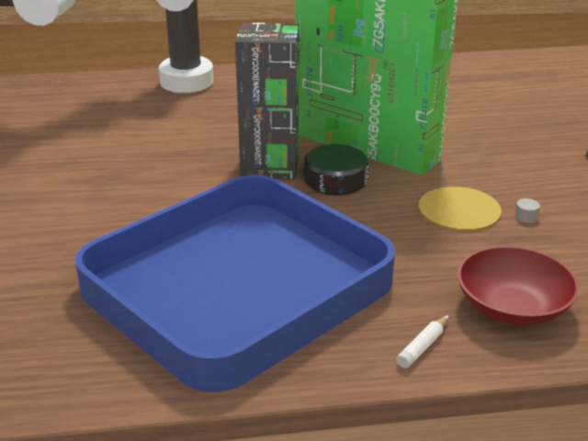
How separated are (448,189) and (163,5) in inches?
20.89

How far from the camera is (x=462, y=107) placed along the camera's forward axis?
132.5 cm

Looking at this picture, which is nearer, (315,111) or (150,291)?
(150,291)

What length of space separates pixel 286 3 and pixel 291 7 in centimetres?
3.7

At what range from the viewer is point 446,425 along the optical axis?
1.949 metres

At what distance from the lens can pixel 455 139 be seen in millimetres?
1232

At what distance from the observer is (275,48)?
3.396ft

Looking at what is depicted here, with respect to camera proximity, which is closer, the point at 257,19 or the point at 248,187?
the point at 248,187

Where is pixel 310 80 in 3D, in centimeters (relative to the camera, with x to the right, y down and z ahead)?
(2.4, -19.4, 118.2)

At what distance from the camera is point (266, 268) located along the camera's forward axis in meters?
0.954

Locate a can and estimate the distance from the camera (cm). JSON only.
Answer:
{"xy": [336, 169], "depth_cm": 108.2}

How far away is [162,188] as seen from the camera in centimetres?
111.2

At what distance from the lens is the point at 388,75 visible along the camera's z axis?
3.615ft

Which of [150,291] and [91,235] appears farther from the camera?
[91,235]

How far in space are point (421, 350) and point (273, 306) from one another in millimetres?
165

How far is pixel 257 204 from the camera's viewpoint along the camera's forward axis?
107.1 cm

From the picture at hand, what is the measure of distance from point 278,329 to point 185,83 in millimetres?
656

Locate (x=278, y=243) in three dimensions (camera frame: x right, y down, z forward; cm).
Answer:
(-1.8, 2.6, 99.8)

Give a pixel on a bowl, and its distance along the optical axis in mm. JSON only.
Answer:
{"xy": [517, 285], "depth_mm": 926}
